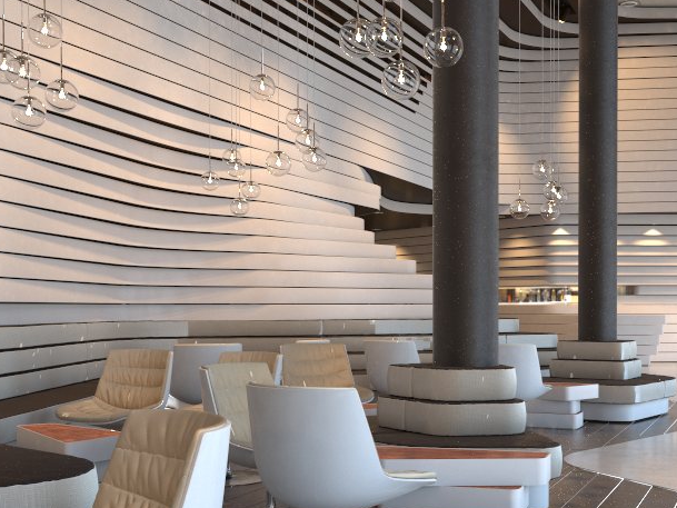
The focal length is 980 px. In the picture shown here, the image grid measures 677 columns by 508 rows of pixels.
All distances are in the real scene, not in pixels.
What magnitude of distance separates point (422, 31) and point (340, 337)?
644 centimetres

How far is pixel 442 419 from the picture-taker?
5.13 metres

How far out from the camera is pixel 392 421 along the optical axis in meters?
5.46

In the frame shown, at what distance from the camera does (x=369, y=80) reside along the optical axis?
13.1m

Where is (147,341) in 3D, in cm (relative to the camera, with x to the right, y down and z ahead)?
(-191, 89, 989)

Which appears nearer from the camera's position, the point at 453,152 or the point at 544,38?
the point at 453,152

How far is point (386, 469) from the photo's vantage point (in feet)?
13.2

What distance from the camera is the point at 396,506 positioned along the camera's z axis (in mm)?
4350

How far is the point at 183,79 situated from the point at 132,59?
0.76 meters

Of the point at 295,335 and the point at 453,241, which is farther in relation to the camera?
the point at 295,335

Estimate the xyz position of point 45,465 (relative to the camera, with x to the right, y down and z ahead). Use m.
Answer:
(-0.91, 0.66, 3.06)

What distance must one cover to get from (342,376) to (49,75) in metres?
3.17

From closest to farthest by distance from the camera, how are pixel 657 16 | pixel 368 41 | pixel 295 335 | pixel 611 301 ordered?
pixel 368 41 < pixel 611 301 < pixel 295 335 < pixel 657 16

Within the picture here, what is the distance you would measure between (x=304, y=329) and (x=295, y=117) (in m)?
4.10

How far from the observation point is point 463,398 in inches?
204

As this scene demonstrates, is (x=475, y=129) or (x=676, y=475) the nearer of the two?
(x=475, y=129)

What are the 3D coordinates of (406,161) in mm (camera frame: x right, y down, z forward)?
(990, -1333, 14334)

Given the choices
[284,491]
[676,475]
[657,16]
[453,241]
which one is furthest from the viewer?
[657,16]

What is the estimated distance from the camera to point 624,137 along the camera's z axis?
1718 cm

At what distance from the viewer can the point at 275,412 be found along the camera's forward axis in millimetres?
3534

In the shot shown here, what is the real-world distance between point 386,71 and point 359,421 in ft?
5.26

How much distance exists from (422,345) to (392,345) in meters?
2.43

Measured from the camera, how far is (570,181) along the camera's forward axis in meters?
17.3
